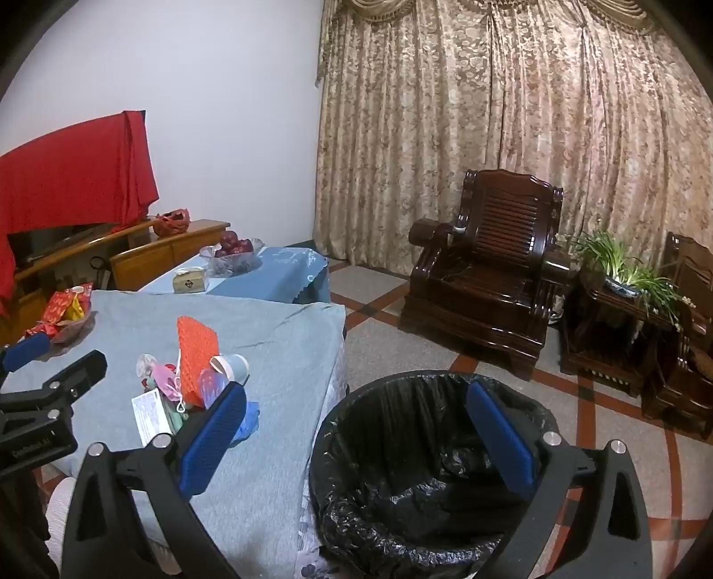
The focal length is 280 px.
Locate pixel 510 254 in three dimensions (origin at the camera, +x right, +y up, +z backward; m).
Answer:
(0.979, 0.314, -1.532)

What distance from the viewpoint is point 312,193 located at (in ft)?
8.615

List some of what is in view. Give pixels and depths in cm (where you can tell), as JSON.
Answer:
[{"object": "orange net", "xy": [196, 365]}, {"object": "black liner", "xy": [424, 468], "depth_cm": 40.9}, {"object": "potted plant", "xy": [624, 272]}, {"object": "dark wooden armchair", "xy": [486, 276], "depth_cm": 145.2}]

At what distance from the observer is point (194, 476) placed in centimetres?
6.2

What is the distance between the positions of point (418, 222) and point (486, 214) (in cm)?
61.6

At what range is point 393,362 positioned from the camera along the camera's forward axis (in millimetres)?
1300

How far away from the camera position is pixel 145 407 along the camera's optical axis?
302mm

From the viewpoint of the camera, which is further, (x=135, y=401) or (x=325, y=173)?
(x=325, y=173)

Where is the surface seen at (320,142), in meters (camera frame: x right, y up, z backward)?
(-0.374, 1.648, -2.430)

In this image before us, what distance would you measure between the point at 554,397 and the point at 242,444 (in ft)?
4.351

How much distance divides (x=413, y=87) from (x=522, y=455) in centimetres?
250.9

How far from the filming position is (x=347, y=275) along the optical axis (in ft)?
7.623

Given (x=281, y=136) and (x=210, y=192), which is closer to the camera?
(x=210, y=192)

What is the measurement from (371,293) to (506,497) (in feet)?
5.820

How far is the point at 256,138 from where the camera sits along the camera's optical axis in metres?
1.905

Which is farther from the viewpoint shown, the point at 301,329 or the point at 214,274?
the point at 214,274

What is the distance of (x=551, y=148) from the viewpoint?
4.193ft

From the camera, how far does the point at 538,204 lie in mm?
1381
